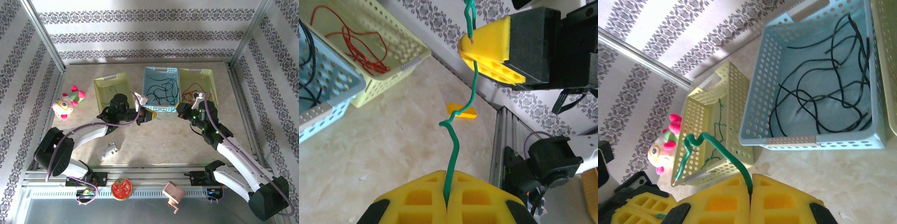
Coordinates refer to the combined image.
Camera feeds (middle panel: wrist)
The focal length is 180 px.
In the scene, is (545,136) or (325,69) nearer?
(325,69)

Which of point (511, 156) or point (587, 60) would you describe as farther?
point (511, 156)

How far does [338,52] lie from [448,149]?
0.26 meters

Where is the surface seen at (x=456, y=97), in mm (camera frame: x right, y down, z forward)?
(34, -48, 531)

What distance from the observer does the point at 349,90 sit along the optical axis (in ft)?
0.72

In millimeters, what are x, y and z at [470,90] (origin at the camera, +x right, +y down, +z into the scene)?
(81, -74, 599)

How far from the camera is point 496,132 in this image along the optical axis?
544 millimetres

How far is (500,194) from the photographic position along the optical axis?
6.7cm

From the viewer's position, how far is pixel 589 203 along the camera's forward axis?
586 millimetres

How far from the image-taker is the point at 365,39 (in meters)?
0.43

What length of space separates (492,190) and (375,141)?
262 mm

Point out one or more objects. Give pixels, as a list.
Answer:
- green cable (455, 145)

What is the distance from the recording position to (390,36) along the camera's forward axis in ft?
1.42

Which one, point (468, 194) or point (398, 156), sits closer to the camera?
point (468, 194)

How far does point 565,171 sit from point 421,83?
1.187 ft

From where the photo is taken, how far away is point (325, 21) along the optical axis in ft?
1.27

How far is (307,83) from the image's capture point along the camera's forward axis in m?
0.24

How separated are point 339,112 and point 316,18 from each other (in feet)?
0.83
